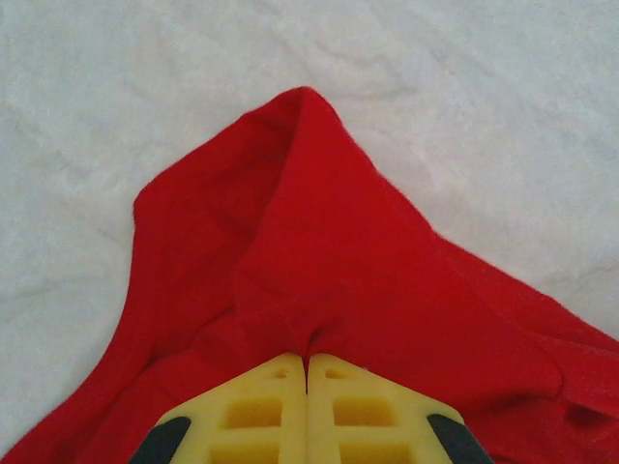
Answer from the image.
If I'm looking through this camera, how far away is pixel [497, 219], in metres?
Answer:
0.240 metres
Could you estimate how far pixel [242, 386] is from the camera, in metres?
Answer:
0.074 metres
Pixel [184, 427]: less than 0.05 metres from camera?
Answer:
No
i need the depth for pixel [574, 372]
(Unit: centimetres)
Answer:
17.2 centimetres
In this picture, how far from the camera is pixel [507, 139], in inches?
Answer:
9.6 inches
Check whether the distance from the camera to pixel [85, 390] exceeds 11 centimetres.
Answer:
Yes
